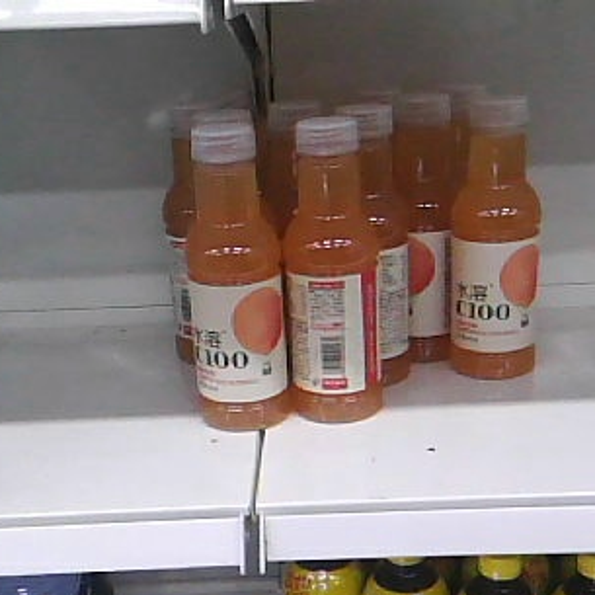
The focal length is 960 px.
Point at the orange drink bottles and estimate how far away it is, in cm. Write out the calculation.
Pixel: (334, 274)
Edge pixels: (325, 117), (337, 421)
Span in the image = sqrt((337 - 325)^2 + (421 - 117)^2) = 304 px
Actual span: about 19.7 cm
Distance from the camera = focal length * actual span / span in the image = 960 * 19.7 / 304 = 62.2 cm
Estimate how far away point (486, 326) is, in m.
0.702
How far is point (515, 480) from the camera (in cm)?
57.7
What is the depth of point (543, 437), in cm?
62.5
